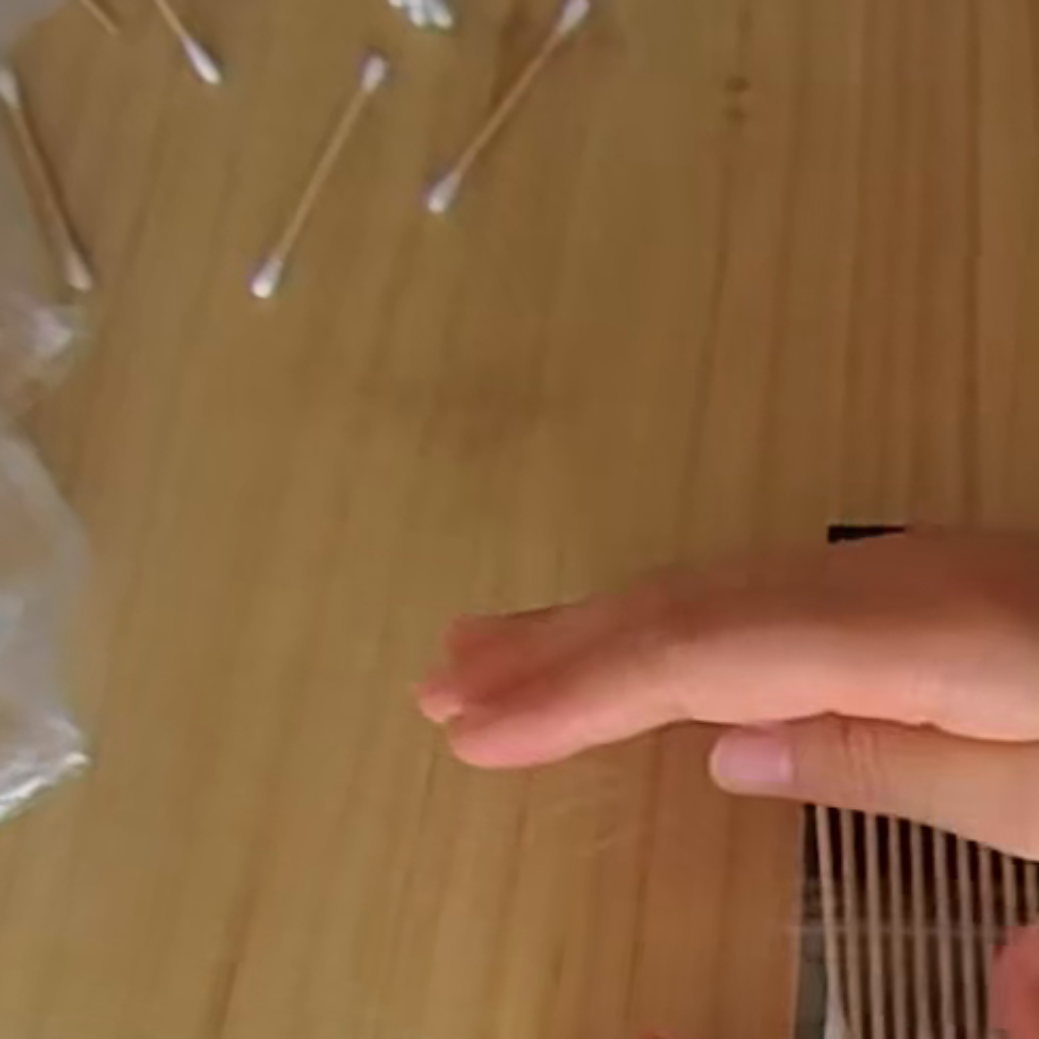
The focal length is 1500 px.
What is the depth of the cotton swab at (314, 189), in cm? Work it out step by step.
Edge pixels: (382, 55), (257, 299)
True size ~ 6.6 cm
Size in the image = sqrt((382 - 257)**2 + (299 - 55)**2) = 274 px
Depth = focal length * true size / size in the image = 1500 * 6.6 / 274 = 36.1 cm
